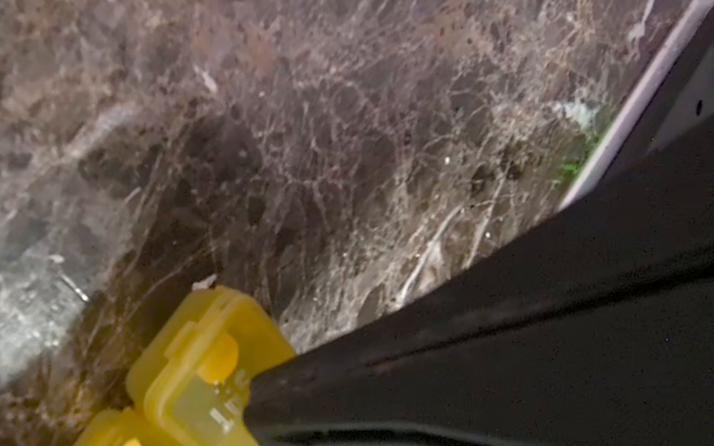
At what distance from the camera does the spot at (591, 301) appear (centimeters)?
7.6 cm
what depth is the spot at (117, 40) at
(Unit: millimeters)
106 mm
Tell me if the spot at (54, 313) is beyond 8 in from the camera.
nope
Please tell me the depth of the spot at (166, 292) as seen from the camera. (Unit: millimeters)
117 mm
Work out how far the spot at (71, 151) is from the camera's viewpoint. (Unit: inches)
3.9 in
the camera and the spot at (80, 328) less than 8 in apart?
yep
